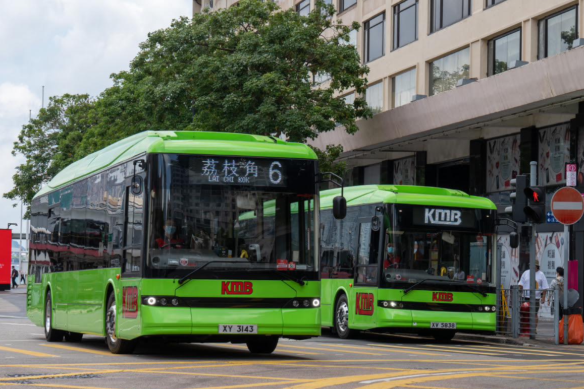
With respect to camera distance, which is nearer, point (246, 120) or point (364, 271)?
point (364, 271)

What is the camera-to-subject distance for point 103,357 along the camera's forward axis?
42.9ft

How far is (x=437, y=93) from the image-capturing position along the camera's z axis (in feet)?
103

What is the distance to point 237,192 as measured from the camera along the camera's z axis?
1284cm

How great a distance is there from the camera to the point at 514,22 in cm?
2835

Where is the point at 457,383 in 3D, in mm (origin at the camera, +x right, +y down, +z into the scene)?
(1715, 1958, 10125)

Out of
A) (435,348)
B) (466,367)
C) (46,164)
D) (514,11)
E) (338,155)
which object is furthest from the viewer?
(46,164)

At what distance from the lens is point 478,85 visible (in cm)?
2822

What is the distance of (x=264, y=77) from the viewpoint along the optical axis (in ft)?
98.1

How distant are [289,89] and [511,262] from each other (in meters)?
8.73

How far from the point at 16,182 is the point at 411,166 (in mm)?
35943

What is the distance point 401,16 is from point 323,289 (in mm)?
16997

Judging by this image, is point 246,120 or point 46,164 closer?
point 246,120

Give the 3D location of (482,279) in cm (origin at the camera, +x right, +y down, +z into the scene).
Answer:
(365, 164, 1873)

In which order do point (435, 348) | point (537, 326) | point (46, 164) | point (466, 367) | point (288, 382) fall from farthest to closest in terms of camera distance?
1. point (46, 164)
2. point (537, 326)
3. point (435, 348)
4. point (466, 367)
5. point (288, 382)

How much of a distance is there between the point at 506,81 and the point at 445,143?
24.6 feet

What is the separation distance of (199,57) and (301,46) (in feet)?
11.1

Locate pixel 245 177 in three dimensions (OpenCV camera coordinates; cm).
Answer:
(-62, -23, 1295)

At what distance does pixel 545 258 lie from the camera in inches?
1112

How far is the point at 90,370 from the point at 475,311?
9481 millimetres

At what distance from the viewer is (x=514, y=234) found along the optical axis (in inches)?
740

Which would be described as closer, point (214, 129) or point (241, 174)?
point (241, 174)

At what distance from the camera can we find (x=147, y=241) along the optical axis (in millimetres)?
12511
